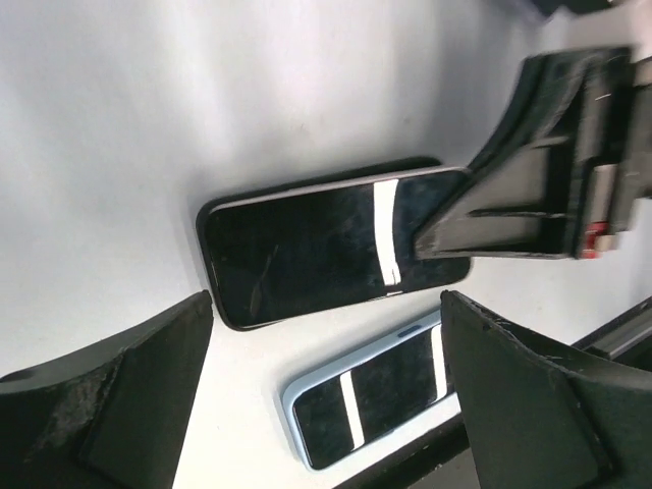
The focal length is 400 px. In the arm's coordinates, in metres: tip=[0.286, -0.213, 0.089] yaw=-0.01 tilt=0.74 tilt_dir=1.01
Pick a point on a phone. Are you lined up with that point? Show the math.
Phone: at (342, 406)
Spot straight below the gripper: (269, 250)
Gap right in the picture ≈ 0.046 m
Gap up in the picture ≈ -0.116 m
Picture right, in the arm's axes = (cos(yaw), sin(yaw)) = (cos(-0.01), sin(-0.01)) = (1.000, -0.010)
Picture up, in the arm's axes = (-sin(yaw), cos(yaw)) = (0.010, 1.000)
Move = gap right × picture right + gap up × picture up = 0.046 × (1.000, -0.010) + (-0.116) × (0.010, 1.000) = (0.045, -0.116) m
Target = tip + move = (0.286, -0.213) + (0.045, -0.116) = (0.331, -0.329) m
Distance to move = √(0.045² + (-0.116)²) = 0.124 m
Lined up (within 0.02 m)? 0.124 ≥ 0.02, so no
